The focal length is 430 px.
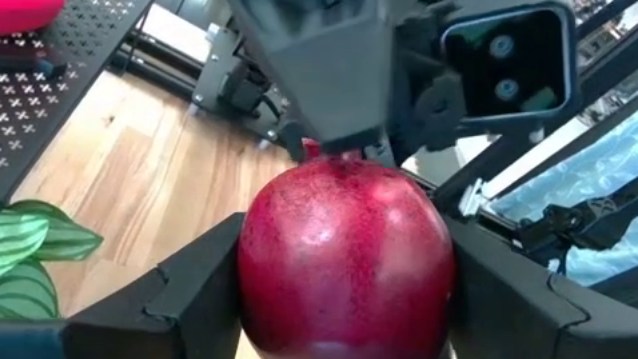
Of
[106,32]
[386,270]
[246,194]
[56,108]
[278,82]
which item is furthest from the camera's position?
[246,194]

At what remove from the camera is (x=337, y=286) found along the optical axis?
75 mm

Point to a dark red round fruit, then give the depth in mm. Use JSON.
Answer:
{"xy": [345, 275], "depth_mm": 75}

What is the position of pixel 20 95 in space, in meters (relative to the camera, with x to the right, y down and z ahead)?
(-0.195, -0.055, 0.271)

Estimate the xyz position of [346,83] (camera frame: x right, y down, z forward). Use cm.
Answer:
(0.5, -2.0, 8.8)

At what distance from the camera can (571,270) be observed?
223.5cm

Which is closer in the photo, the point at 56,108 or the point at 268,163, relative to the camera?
the point at 56,108

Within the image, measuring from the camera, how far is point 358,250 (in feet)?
0.248

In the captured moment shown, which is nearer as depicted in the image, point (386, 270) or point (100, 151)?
point (386, 270)

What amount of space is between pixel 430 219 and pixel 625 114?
2771mm

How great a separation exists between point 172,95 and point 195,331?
1.775 ft

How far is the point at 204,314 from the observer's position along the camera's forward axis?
73 mm

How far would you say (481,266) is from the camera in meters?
0.081

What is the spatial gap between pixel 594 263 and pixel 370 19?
248.5cm

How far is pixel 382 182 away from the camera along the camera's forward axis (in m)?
0.084

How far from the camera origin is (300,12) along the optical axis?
122 millimetres

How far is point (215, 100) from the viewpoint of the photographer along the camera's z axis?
22.59 inches

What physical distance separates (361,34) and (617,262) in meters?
2.452
